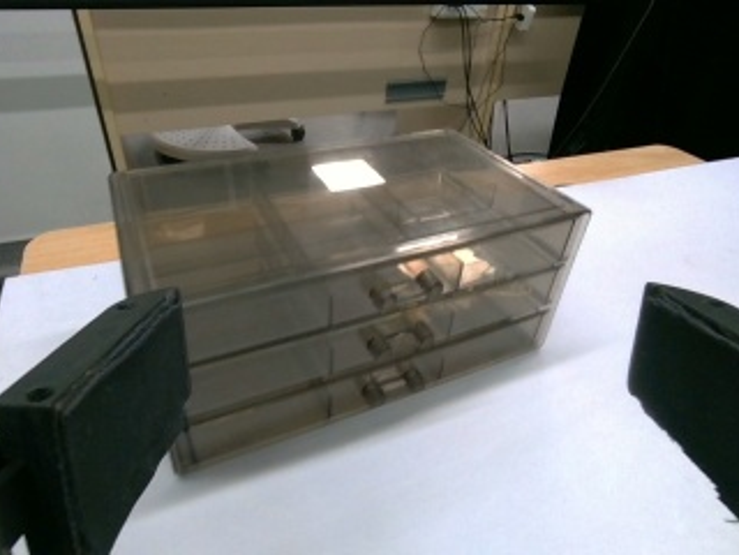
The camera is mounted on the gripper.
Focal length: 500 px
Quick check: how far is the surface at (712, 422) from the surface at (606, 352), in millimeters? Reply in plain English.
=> From the surface at (712, 422) to the surface at (606, 352) it is 283 mm.
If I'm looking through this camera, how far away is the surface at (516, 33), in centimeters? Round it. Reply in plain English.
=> The range from the camera to the surface at (516, 33) is 152 cm.
